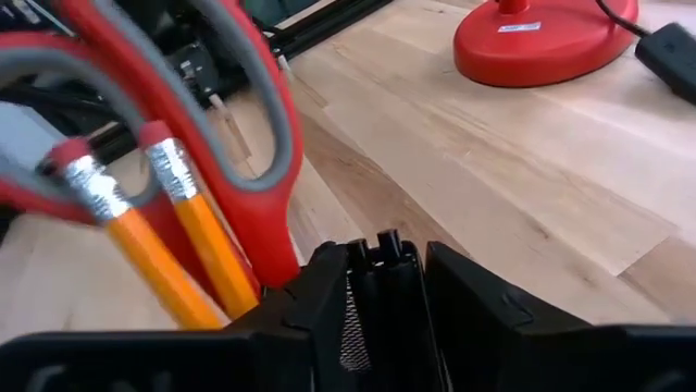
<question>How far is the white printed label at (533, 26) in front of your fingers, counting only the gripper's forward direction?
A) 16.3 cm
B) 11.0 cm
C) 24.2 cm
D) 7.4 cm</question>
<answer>C)</answer>
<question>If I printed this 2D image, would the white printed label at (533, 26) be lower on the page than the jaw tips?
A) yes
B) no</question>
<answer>B)</answer>
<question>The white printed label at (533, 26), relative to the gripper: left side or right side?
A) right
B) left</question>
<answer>A)</answer>
